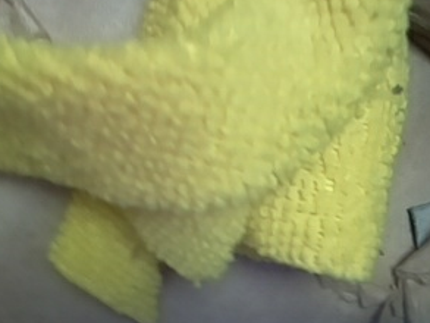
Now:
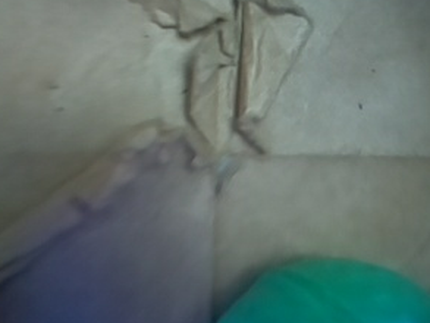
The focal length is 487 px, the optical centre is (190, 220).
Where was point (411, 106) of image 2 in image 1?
out of view
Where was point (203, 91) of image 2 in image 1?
out of view
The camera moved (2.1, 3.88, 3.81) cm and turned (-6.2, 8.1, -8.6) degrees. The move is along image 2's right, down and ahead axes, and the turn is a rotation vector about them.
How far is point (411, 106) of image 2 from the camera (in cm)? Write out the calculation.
In image 1: out of view, so can't triangulate
Estimated depth ≈ 7.7 cm
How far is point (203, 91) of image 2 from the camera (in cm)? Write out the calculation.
In image 1: out of view, so can't triangulate
Estimated depth ≈ 7.4 cm
